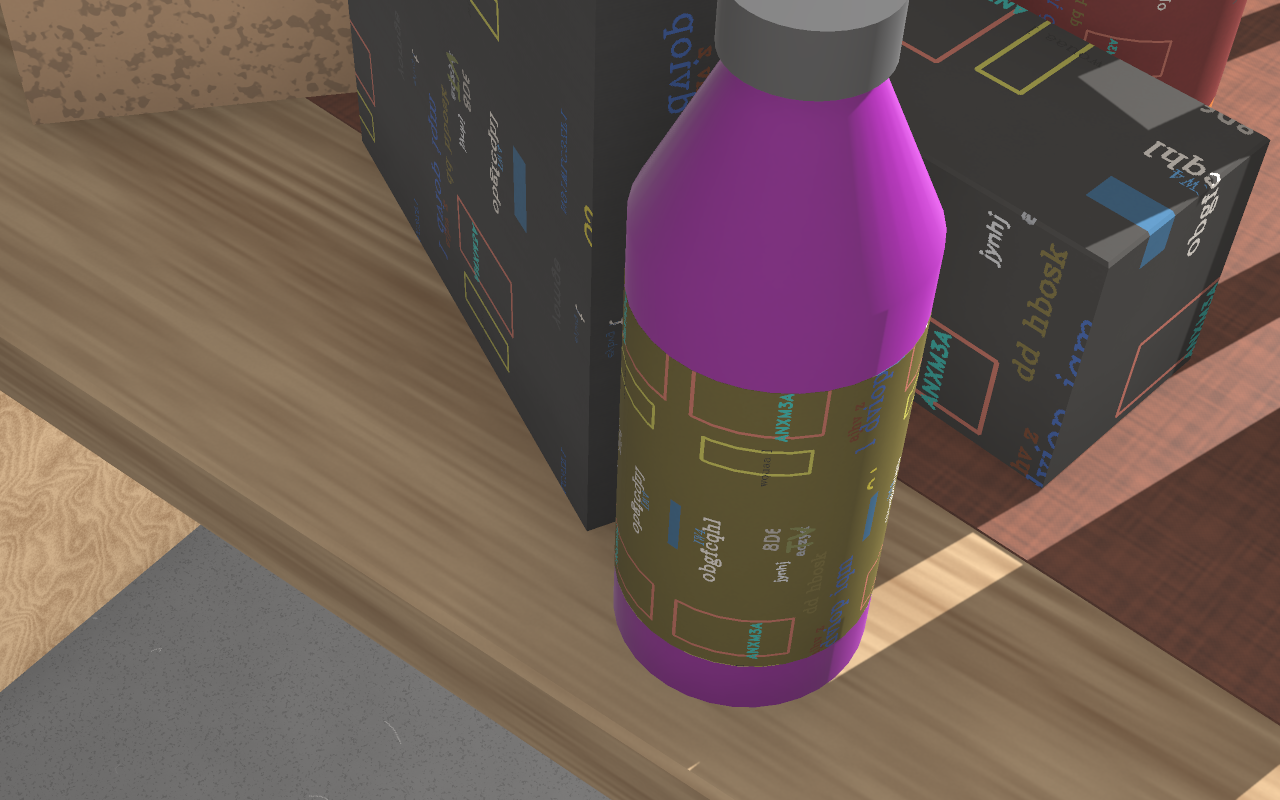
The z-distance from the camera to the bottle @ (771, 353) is thirty centimetres.
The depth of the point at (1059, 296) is thirty-eight centimetres.
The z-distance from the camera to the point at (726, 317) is thirty centimetres.
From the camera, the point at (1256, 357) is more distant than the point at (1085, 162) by six centimetres.
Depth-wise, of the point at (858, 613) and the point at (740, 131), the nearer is the point at (740, 131).
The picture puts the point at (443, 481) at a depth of forty-two centimetres.
